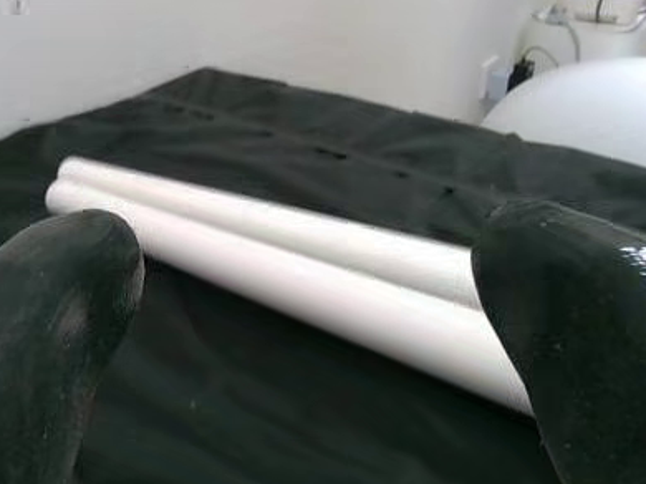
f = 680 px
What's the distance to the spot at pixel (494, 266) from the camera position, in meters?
I'd estimate 0.097 meters.
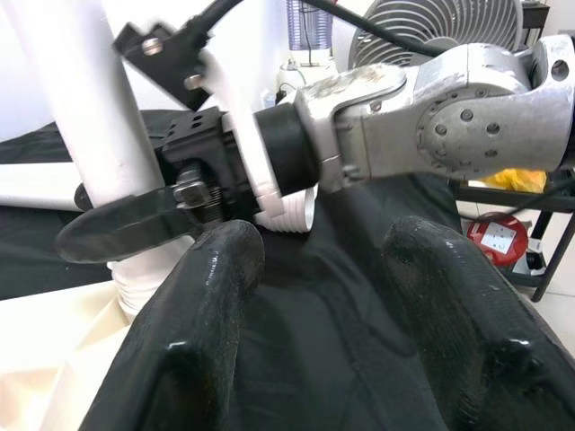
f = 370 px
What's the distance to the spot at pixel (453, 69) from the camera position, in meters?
I'd estimate 0.159 meters.
